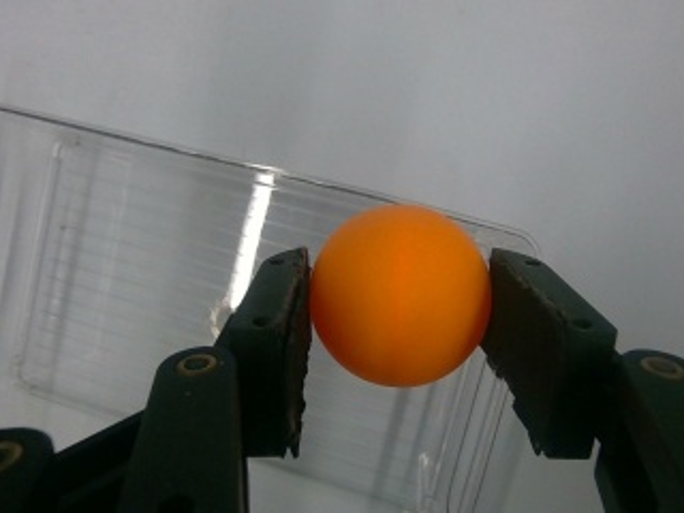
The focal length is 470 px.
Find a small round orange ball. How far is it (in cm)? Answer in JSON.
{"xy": [400, 293], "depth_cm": 8.0}
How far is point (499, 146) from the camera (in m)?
0.236
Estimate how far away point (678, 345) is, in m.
0.230
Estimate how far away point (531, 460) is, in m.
0.245
